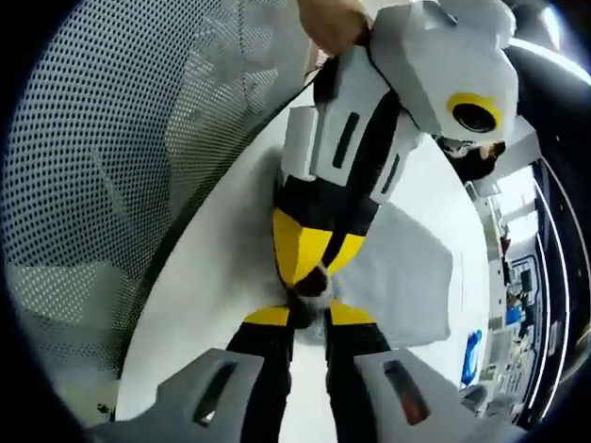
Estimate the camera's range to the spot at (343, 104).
Around 0.07 meters
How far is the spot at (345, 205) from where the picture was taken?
Around 0.11 meters
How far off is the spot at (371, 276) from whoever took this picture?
Around 0.20 meters
